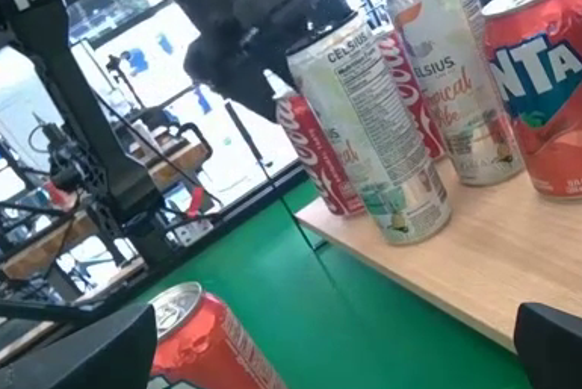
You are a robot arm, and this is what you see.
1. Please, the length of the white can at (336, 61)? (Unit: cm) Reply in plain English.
Measured end to end, the white can at (336, 61) is approximately 15.4 cm.
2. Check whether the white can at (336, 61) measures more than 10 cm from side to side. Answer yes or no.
No.
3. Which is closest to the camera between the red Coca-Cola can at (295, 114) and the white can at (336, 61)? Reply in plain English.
Between the red Coca-Cola can at (295, 114) and the white can at (336, 61), the lens is nearest to the white can.
